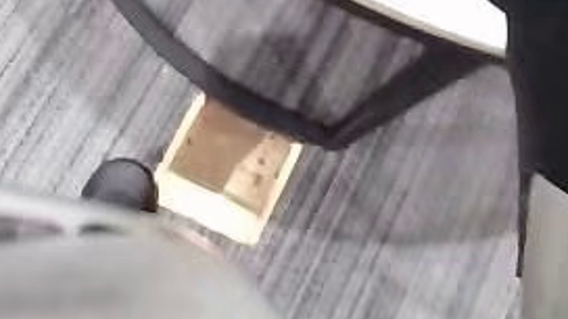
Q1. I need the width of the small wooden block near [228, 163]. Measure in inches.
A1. About 4.5 in

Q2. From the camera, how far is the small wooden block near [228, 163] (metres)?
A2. About 0.610 m

